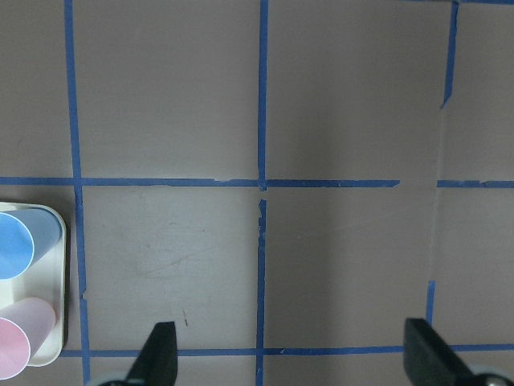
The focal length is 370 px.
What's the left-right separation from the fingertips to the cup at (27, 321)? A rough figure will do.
left by 287 mm

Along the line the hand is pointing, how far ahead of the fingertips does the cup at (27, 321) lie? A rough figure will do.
263 mm

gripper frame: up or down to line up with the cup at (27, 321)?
down

